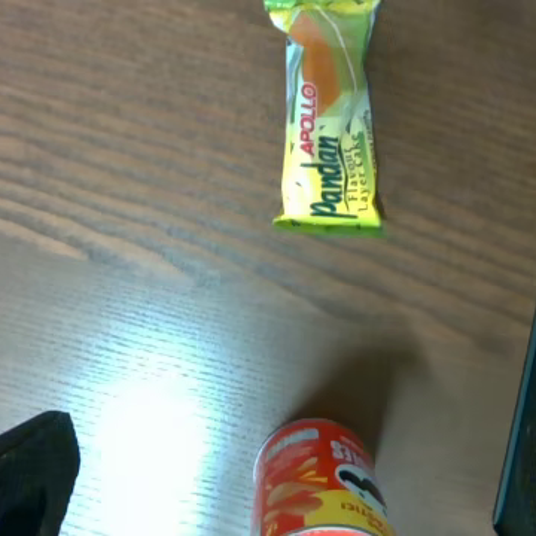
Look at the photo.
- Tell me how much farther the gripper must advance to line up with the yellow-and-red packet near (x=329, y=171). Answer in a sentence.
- Depth-wise, along the approach, the yellow-and-red packet near (x=329, y=171) lies in front of the fingers by 16.4 centimeters.
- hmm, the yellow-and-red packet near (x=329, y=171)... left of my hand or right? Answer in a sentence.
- For alignment with the yellow-and-red packet near (x=329, y=171), the direction of travel is right.
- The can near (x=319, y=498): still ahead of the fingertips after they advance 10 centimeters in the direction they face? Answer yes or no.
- No
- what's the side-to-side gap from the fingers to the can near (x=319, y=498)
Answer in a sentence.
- To line the gripper up with the can near (x=319, y=498), it needs to move 1.1 centimeters right.
